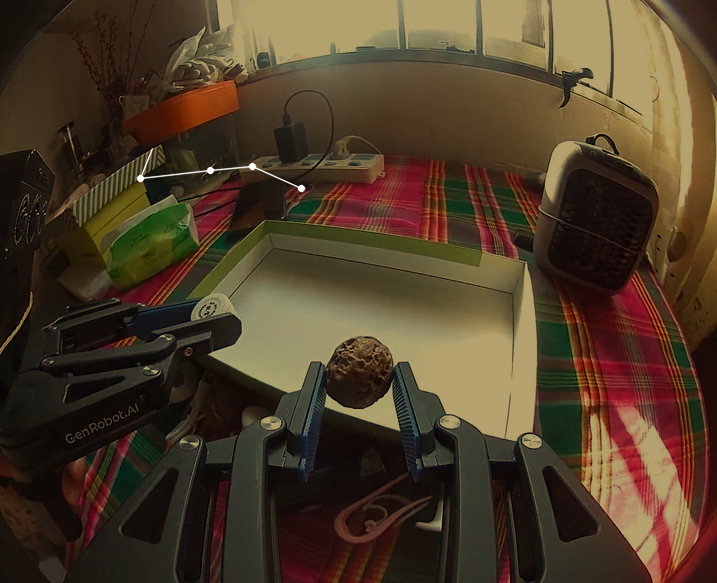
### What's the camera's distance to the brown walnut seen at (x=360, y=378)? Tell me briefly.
Roughly 4.1 inches.

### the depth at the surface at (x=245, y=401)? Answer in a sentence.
That's 5.8 inches.

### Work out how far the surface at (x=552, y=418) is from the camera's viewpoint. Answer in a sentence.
That's 5.3 inches.

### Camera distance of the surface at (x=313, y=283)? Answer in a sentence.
I'd say 9.2 inches.

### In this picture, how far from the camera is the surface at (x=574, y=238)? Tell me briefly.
Depth: 7.1 inches.

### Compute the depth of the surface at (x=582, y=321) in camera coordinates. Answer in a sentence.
The camera is 7.2 inches from the surface at (x=582, y=321).

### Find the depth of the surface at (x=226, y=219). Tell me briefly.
13.7 inches from the camera.

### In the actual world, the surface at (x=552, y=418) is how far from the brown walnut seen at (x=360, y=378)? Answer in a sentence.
It comes to 5.4 inches.

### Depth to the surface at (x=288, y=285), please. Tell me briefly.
9.3 inches.

